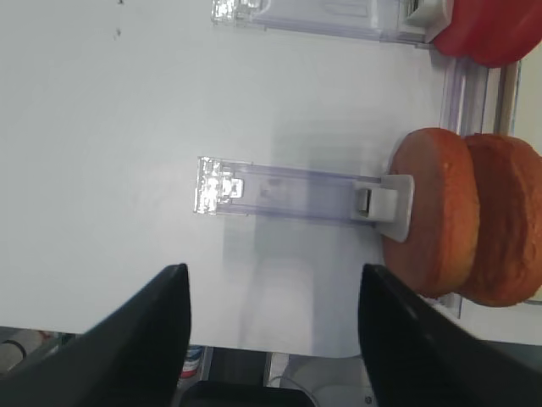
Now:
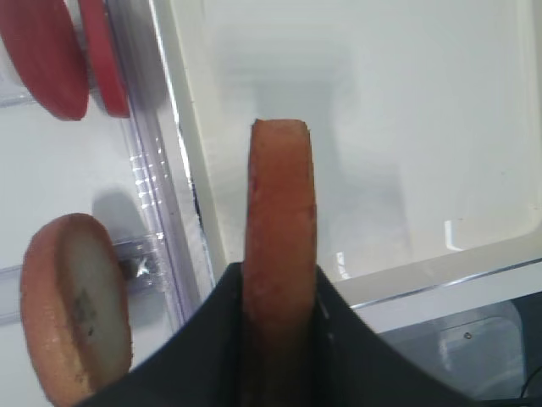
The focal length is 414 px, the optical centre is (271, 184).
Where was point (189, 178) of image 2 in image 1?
hidden
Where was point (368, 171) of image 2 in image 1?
out of view
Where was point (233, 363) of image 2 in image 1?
on the gripper
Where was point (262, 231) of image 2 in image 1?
moved
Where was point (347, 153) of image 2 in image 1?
out of view
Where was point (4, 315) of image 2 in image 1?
[291, 209]
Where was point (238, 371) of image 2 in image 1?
on the gripper
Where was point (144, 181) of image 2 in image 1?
hidden
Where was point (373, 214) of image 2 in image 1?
out of view
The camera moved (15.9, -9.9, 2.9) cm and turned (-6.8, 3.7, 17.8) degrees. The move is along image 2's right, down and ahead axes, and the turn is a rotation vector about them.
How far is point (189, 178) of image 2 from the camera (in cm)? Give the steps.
In image 1: hidden, so can't triangulate
Depth ≈ 26.0 cm
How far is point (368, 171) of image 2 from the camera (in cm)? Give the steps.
In image 1: out of view, so can't triangulate
Depth ≈ 27.5 cm
